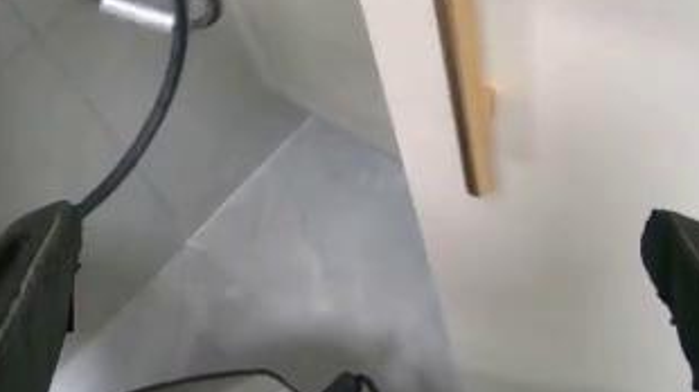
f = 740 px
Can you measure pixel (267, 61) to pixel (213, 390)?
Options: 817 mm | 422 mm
422 mm
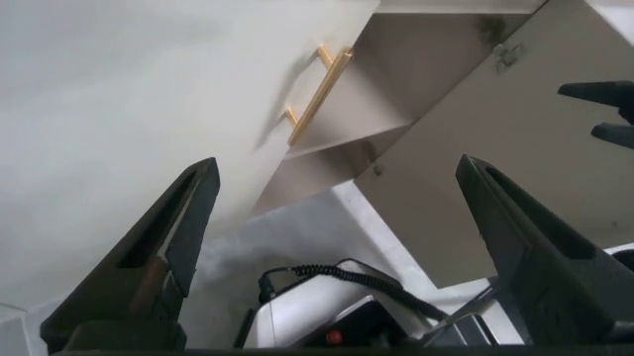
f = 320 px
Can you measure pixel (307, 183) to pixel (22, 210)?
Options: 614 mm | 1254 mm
614 mm
